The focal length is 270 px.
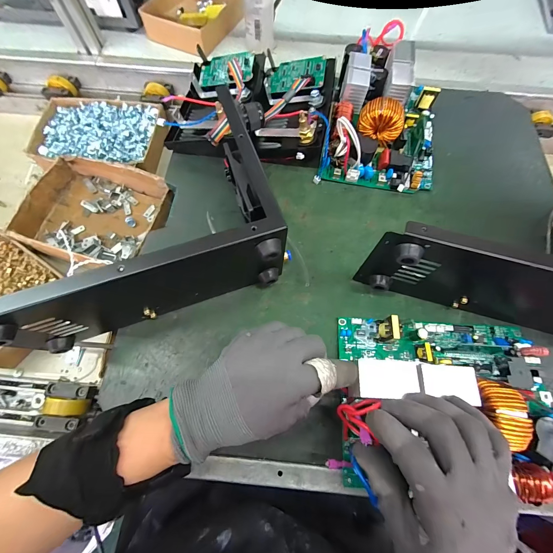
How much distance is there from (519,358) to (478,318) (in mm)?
59

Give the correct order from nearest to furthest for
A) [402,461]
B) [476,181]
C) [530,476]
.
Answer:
[402,461] → [530,476] → [476,181]

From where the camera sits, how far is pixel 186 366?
0.316m

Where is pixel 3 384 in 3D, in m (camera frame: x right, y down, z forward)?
(-0.355, 0.140, 0.355)

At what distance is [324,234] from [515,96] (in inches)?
18.80

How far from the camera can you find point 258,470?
28.2 centimetres

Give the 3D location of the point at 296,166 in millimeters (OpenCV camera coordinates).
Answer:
(31, -170, 423)

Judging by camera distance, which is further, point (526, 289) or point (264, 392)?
point (526, 289)

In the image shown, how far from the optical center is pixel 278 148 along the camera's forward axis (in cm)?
42.0

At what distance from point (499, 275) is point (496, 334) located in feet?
0.231

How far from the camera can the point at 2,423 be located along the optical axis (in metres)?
0.335

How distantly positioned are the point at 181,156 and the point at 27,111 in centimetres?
41.1

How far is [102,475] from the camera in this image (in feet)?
0.644

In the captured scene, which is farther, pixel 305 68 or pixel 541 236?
pixel 305 68

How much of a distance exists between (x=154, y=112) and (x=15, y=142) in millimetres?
297

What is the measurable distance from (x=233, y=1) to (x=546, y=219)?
0.714 m

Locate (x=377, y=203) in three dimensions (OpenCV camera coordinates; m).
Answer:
(0.148, -0.107, 0.401)

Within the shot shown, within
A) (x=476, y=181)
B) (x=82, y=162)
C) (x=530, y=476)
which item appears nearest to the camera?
(x=530, y=476)

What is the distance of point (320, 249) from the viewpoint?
1.224 ft

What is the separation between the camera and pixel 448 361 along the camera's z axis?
0.302m

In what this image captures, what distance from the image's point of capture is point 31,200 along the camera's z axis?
440 mm

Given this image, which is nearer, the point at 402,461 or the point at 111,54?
the point at 402,461

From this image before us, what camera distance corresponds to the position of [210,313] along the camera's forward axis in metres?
0.338
